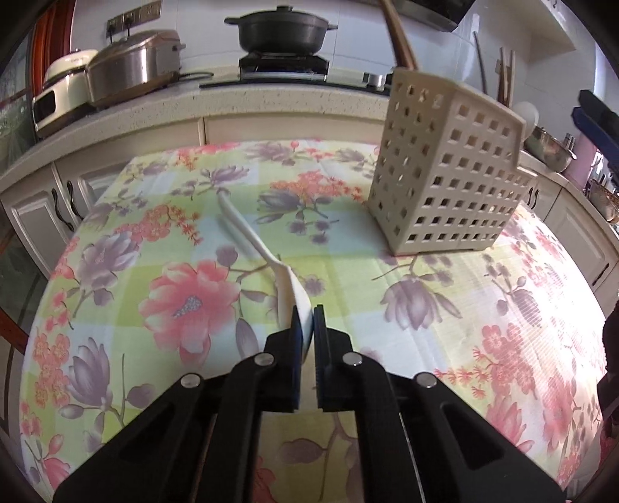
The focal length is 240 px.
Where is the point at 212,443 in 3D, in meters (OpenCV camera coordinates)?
(-0.024, 0.046, 0.041)

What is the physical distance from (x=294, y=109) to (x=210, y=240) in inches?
10.04

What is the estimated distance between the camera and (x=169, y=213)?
0.711ft

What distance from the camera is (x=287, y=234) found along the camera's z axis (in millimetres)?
207

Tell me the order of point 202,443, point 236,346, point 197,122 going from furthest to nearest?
point 197,122
point 236,346
point 202,443

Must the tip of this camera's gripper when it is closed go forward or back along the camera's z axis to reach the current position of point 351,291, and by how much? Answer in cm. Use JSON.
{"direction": "forward", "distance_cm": 4.0}

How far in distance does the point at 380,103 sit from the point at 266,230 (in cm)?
30.3

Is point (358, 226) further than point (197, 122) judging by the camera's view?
No

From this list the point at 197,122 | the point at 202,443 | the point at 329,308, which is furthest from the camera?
the point at 197,122

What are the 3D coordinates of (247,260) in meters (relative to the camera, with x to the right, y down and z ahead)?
(-0.048, 0.005, 0.182)

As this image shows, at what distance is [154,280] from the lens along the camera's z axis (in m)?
0.159

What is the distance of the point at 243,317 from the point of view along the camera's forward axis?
148mm

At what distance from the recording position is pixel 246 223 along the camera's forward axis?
21.1 cm

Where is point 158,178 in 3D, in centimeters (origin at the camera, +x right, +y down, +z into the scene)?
(-20.4, -10.3, 26.7)

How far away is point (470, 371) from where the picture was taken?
0.127 m

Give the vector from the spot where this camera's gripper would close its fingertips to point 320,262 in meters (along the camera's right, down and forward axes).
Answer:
(0.009, -0.028, 0.057)

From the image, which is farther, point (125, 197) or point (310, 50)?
point (310, 50)

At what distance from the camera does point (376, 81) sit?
39.3 centimetres

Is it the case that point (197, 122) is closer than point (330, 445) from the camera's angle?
No

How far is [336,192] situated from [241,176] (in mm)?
118

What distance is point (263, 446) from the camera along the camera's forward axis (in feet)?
0.307

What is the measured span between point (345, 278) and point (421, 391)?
122 millimetres

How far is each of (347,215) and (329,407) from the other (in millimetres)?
193

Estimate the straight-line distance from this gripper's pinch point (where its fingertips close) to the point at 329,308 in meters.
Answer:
0.032

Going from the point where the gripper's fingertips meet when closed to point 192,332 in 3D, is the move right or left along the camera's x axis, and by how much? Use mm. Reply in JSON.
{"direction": "left", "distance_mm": 75}

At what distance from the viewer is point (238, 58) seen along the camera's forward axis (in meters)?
0.635

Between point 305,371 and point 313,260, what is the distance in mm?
88
